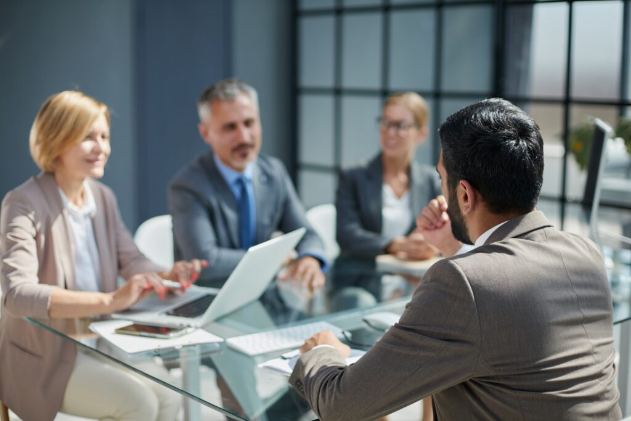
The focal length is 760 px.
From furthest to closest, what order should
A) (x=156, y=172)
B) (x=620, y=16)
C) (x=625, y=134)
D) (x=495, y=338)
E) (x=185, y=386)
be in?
1. (x=156, y=172)
2. (x=620, y=16)
3. (x=625, y=134)
4. (x=185, y=386)
5. (x=495, y=338)

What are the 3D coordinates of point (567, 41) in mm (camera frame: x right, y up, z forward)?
(1396, 936, 4215)

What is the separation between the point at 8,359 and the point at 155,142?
3108mm

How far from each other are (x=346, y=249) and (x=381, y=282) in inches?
21.5

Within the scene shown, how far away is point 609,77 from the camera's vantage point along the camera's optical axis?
4086 millimetres

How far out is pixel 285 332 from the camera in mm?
2135

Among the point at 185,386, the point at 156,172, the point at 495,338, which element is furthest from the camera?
the point at 156,172

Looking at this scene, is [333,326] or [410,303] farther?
[333,326]

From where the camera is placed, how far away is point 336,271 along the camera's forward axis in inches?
114

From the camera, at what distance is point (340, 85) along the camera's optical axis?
18.5ft

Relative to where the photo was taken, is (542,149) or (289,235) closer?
(542,149)

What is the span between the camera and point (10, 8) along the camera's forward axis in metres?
4.44

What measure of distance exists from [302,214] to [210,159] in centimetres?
46

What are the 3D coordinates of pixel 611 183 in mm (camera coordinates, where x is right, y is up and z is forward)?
(1556, 139, 3994)

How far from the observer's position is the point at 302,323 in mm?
2242

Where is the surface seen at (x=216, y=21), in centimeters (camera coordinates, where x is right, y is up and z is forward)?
(-71, 135, 543)

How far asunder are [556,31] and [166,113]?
2581 mm

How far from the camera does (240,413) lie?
5.36 ft

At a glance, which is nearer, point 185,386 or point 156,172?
point 185,386

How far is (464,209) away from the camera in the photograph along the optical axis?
5.09ft

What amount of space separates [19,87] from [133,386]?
9.76 feet

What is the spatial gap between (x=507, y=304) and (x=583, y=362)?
0.69 ft

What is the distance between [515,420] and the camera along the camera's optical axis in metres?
1.41
